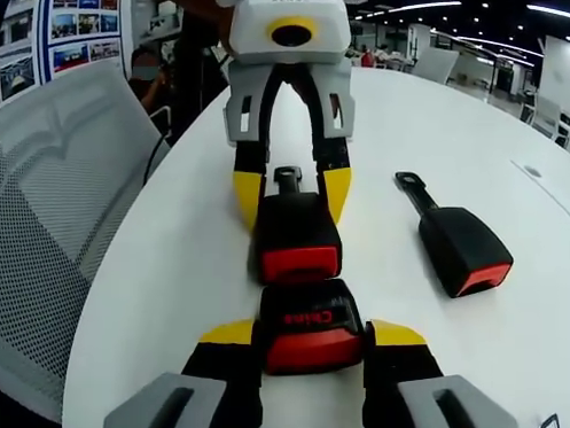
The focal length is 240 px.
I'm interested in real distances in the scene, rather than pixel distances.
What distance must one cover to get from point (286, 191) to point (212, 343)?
0.161 m

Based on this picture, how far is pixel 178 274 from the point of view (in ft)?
0.527

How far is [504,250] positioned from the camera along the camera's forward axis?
0.383 feet

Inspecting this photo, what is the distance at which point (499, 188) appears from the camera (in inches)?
8.99

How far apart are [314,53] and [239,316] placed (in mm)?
167

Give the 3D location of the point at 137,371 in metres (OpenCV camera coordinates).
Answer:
(-0.089, 0.090, 0.100)

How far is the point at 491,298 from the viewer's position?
0.391 feet

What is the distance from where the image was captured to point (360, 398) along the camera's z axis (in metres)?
0.090

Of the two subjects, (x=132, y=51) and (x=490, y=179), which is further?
(x=132, y=51)

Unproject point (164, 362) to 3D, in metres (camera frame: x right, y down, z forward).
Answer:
(-0.071, 0.084, 0.108)

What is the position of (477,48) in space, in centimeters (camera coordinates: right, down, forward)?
(433.9, -391.3, 324.4)

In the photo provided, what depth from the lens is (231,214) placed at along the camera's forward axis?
21.5cm

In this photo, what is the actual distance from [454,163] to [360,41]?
6094 mm

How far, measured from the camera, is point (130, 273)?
16.1 centimetres

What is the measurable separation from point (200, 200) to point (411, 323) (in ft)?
0.698

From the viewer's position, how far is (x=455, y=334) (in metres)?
0.107

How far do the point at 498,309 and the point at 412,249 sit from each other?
0.281 feet

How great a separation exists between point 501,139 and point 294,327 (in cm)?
60.0

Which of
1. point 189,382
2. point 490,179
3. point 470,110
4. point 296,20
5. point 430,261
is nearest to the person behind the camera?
point 189,382

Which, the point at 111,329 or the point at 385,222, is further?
the point at 385,222

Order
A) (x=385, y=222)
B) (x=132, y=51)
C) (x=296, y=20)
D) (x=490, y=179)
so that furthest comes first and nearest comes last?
(x=132, y=51)
(x=490, y=179)
(x=385, y=222)
(x=296, y=20)

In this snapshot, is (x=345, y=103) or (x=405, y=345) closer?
(x=405, y=345)

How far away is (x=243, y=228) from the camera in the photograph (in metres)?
0.198
